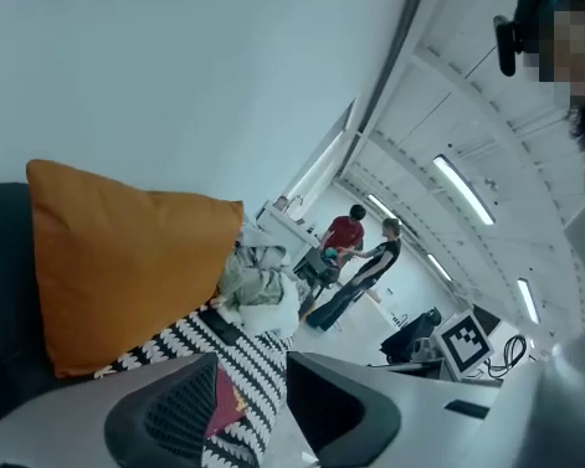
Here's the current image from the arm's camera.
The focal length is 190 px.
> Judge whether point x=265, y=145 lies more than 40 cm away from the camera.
yep
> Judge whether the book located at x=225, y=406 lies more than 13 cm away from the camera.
yep
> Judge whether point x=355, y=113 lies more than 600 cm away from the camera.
nope
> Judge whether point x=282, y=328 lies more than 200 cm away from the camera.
nope
